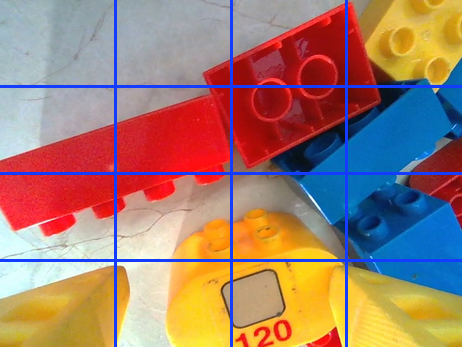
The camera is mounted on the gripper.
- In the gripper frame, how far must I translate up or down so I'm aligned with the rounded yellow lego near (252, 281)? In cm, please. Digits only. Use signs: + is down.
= -0.3
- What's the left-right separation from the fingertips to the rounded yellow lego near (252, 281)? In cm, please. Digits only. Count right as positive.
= 0.7
